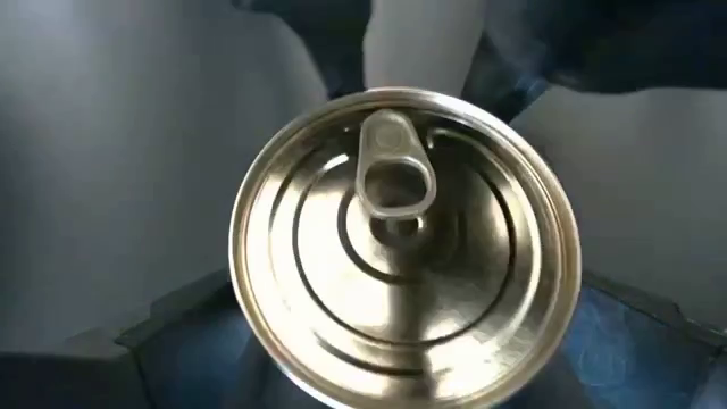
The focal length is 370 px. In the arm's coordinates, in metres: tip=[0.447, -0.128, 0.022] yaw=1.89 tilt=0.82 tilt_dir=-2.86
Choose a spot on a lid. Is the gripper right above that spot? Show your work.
Lid: at (404, 250)
Going straight down, the gripper lands at: (400, 272)
Error right in the picture ≈ -0.002 m
Error up in the picture ≈ -0.002 m
Picture right, in the arm's axes = (cos(yaw), sin(yaw)) = (cos(1.89), sin(1.89)) = (-0.314, 0.949)
Picture up, in the arm's axes = (-sin(yaw), cos(yaw)) = (-0.949, -0.314)
Move = error right × picture right + error up × picture up = -0.002 × (-0.314, 0.949) + (-0.002) × (-0.949, -0.314) = (0.003, -0.001) m
Goal = tip + move = (0.447, -0.128) + (0.003, -0.001) = (0.450, -0.129) m
Distance to move = √(0.003² + (-0.001)²) = 0.003 m
Lined up (within 0.02 m)? 0.003 < 0.02, so yes
